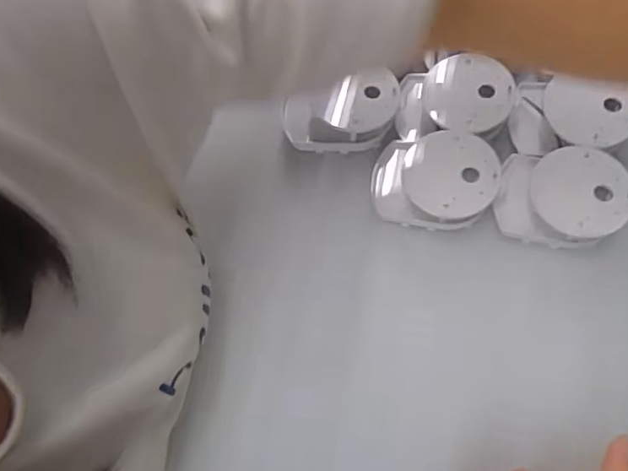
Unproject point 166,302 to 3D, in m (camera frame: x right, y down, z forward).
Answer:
(-0.075, 0.034, 0.282)

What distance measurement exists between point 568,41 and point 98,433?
27.9 cm

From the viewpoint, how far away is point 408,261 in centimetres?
36.9

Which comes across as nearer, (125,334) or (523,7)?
(523,7)

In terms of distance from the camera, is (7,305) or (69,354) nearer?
(7,305)

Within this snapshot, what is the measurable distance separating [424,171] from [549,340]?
13.6 cm

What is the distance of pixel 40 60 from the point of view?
0.641ft

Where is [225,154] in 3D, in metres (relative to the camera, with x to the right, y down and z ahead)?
(-0.059, -0.054, 0.368)

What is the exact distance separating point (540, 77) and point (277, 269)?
240mm

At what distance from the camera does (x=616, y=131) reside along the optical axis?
13.86 inches

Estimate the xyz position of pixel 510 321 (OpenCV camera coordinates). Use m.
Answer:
(0.129, 0.056, 0.350)

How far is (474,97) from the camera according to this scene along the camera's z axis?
1.226 feet

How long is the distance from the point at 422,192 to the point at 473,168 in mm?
39

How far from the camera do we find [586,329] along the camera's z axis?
343 mm

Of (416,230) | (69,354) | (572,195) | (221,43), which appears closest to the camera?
(221,43)

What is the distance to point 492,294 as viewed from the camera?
1.174ft

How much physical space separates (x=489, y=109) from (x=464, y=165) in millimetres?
47

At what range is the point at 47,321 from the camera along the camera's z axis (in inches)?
9.57

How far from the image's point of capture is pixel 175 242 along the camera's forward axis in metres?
0.28

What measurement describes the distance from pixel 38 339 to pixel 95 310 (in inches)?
1.04

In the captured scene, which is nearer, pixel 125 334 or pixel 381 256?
pixel 125 334

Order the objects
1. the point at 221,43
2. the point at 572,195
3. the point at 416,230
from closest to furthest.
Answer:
the point at 221,43 → the point at 572,195 → the point at 416,230

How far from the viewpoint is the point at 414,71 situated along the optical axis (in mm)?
409
